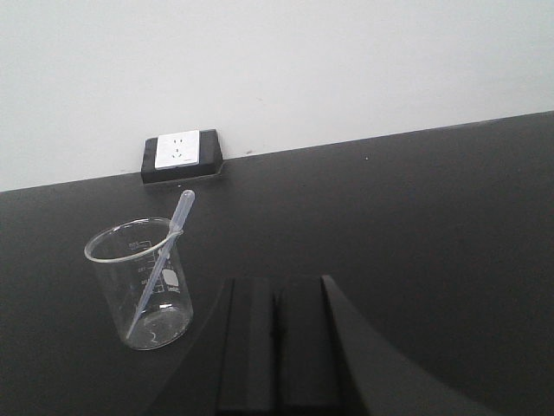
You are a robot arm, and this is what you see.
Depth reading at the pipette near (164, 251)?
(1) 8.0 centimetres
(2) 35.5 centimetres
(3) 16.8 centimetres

2

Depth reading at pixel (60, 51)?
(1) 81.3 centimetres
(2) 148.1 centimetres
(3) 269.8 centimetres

1

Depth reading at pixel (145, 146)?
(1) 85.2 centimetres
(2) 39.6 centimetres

1

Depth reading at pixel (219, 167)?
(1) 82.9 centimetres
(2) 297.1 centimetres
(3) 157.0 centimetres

1

